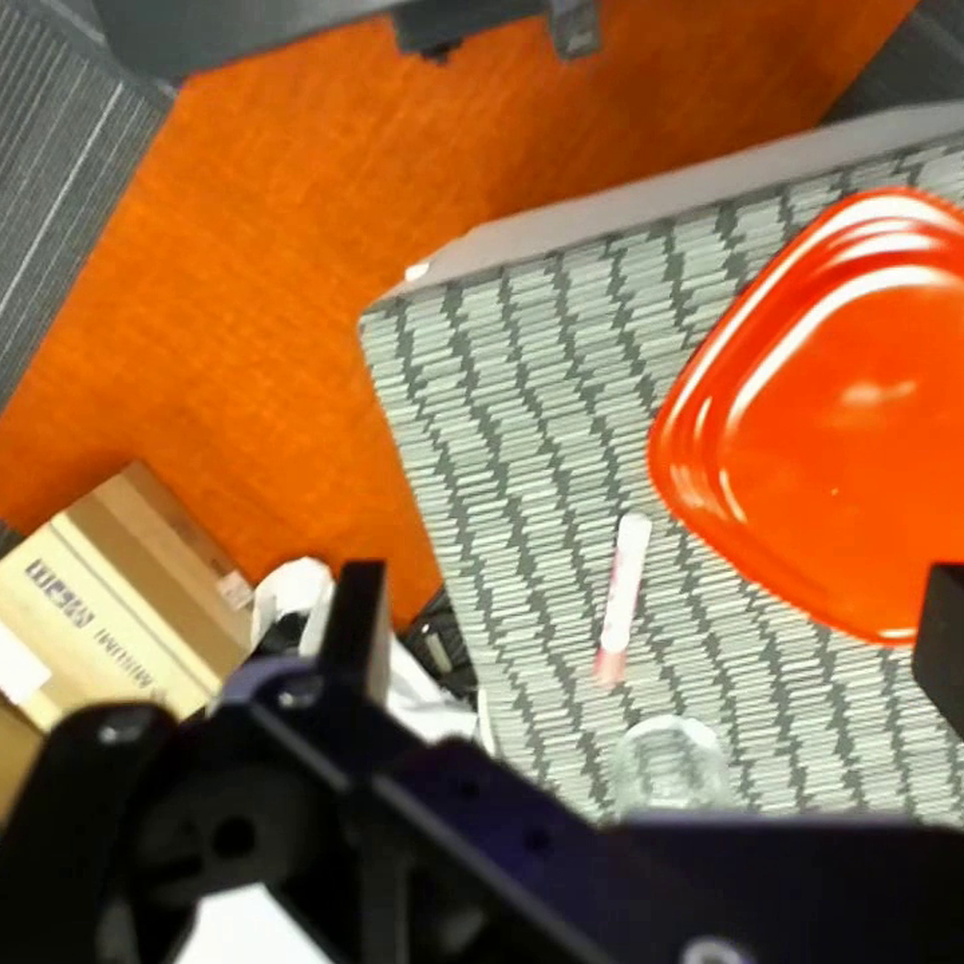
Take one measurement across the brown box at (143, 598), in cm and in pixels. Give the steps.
Actual size ≈ 31.2 cm
Endpoints: (18, 706), (212, 539)
Size in pixels = √((212 - 18)² + (706 - 539)²) = 256 px
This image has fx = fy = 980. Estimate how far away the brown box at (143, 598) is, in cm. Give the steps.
Depth = focal length · actual size / size in pixels = 980 · 31.2 / 256 = 119.4 cm
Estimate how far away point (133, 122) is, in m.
1.167
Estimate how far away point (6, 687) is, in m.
1.232
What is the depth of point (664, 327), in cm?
59.4
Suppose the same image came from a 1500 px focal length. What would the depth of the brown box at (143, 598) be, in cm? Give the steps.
Depth = focal length · actual size / size in pixels = 1500 · 31.2 / 256 = 182.8 cm
